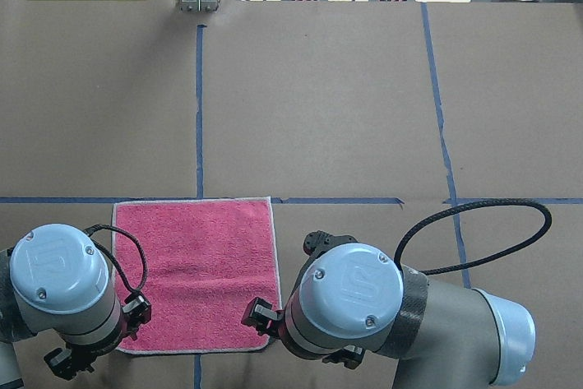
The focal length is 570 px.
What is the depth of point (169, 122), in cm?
94.5
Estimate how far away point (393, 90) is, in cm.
97.5
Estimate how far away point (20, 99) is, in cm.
96.5
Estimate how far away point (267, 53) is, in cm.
99.5
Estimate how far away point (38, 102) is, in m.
0.964
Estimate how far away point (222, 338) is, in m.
0.818
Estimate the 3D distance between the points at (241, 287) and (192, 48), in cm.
44.8
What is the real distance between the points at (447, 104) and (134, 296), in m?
0.636
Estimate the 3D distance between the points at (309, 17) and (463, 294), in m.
0.720
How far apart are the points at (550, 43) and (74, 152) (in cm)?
85.3
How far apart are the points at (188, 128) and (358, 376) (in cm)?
47.1
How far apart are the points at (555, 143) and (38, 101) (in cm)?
85.6
